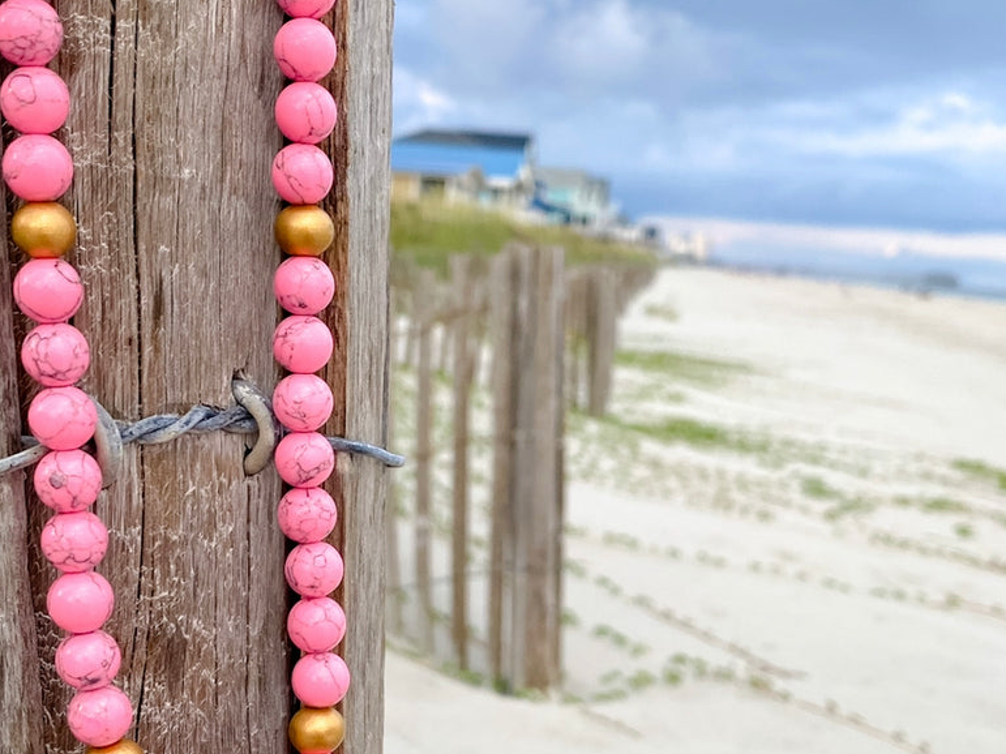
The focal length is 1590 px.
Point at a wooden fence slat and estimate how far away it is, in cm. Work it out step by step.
Position in the image: (461, 452)
Edges: (461, 665), (465, 255)
Span in the image = sqrt((465 - 461)^2 + (665 - 255)^2) = 410 px
True span ≈ 94.2 cm
Distance = focal length * true span / span in the image = 1590 * 94.2 / 410 = 365.3 cm
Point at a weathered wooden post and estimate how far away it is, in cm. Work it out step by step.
Position in the image: (526, 472)
Edges: (526, 686), (530, 249)
Span in the image = sqrt((530 - 526)^2 + (686 - 249)^2) = 437 px
True span ≈ 96.6 cm
Distance = focal length * true span / span in the image = 1590 * 96.6 / 437 = 351.5 cm
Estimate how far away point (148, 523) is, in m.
1.386
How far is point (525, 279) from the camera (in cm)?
340.1
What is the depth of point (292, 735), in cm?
144.0
